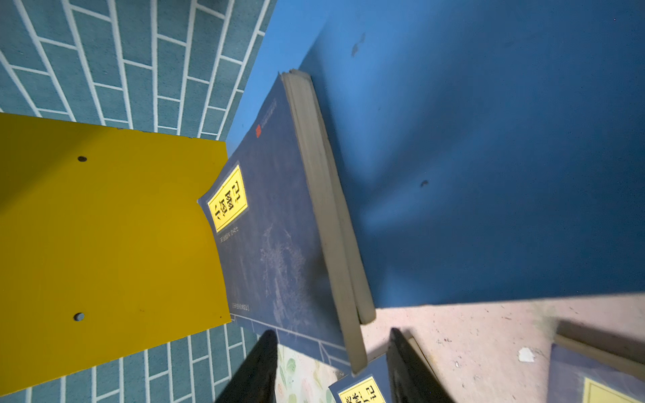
Q: After going 1 inch forward, am I still short of the book near (274, 206)? (yes/no)
A: Yes.
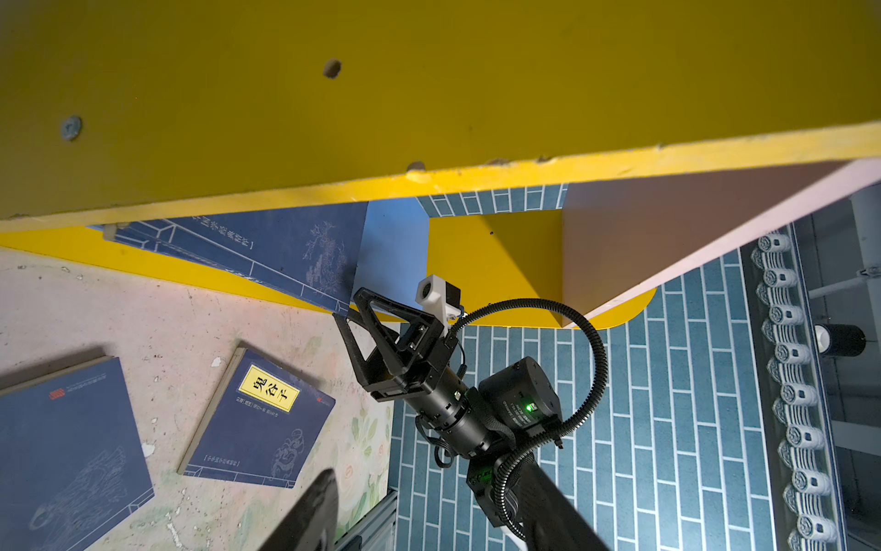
Q: After going 3 inches forward, am I still short of the navy book near (75, 477)? (yes/no)
A: Yes.
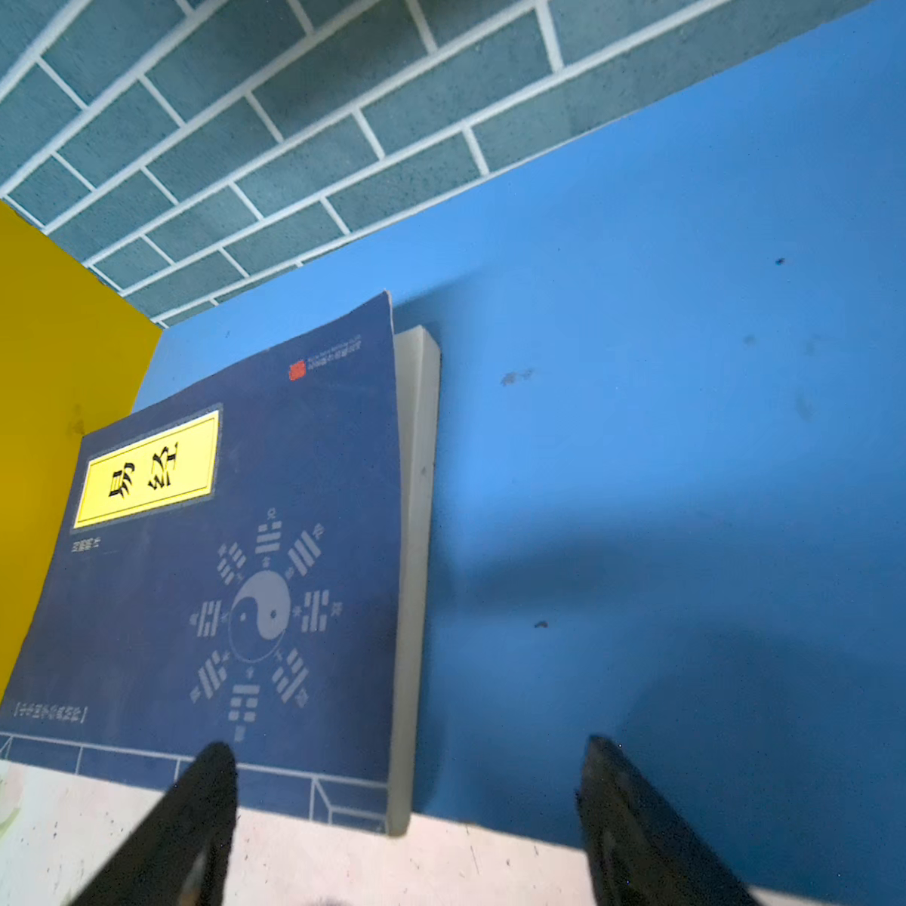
Q: After going 6 inches forward, am I still short of the navy yin-yang book? (yes/no)
A: No.
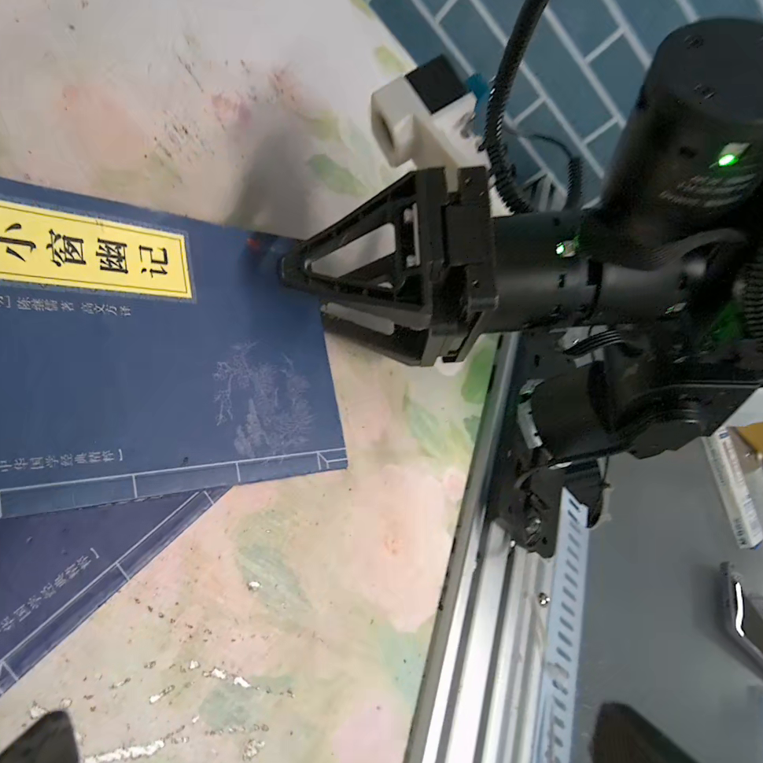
Q: After going 4.2 inches forward, am I still short of the emblem-marked navy book near (130, 372)? (yes/no)
A: Yes.
